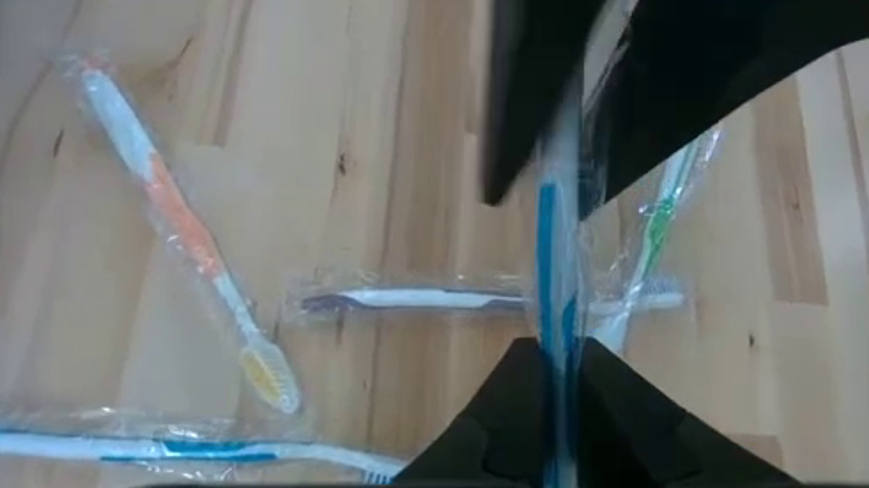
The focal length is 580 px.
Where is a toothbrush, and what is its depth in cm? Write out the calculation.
Location: (264, 363)
Edge pixels: (87, 60), (292, 413)
Size in the image = √((292 - 87)² + (413 - 60)²) = 408 px
True size ≈ 18.5 cm
Depth = focal length · true size / size in the image = 580 · 18.5 / 408 = 26.3 cm
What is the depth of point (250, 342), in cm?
24.2
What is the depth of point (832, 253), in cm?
34.5
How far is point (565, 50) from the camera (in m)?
0.089
